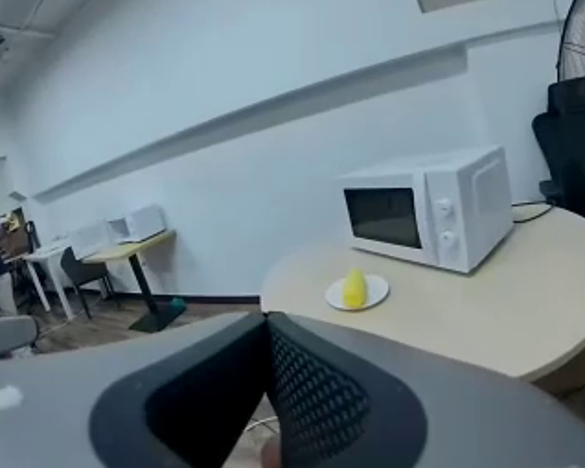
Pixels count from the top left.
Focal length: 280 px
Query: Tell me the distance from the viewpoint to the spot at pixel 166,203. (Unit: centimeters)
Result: roughly 227.7 cm
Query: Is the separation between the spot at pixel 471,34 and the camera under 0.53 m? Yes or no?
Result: no
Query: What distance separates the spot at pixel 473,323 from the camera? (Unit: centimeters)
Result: roughly 47.7 cm
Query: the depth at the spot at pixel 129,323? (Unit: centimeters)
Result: roughly 236.1 cm
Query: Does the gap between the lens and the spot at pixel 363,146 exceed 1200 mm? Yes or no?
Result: yes
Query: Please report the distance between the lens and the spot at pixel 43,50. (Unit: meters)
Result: roughly 2.027 m
